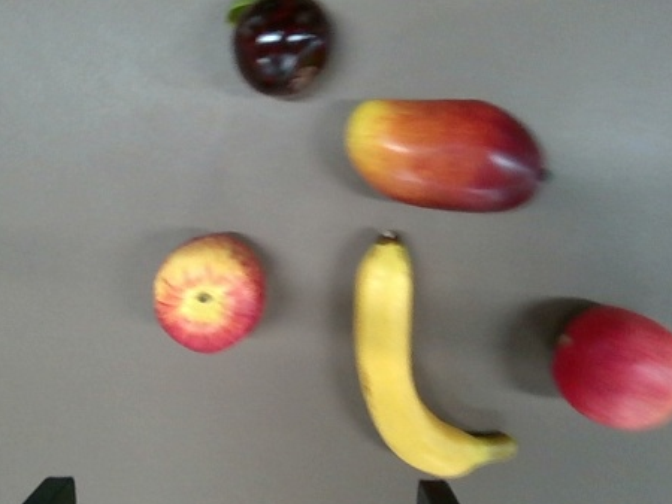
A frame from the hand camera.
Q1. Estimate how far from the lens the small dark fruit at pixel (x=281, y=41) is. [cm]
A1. Roughly 32.8 centimeters from the viewpoint.

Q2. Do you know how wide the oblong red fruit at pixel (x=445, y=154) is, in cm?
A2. Roughly 6.4 centimeters.

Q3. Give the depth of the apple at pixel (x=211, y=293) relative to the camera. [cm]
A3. About 35.5 centimeters from the camera.

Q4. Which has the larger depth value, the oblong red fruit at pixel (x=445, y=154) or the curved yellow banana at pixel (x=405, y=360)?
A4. The curved yellow banana is the more distant one.

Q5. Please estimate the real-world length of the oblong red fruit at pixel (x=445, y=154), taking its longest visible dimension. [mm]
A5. Roughly 115 millimeters at its longest.

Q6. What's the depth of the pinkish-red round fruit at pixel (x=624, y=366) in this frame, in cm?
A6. It's roughly 34.7 centimeters from the lens.

